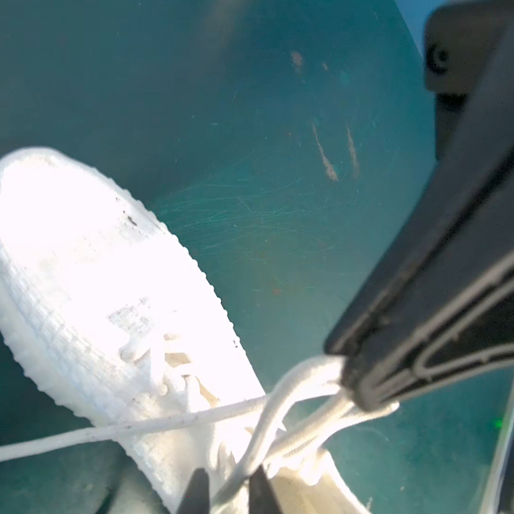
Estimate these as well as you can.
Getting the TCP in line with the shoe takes 4.9 centimetres to the left and 2.5 centimetres up.
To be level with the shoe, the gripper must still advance 5.2 centimetres.
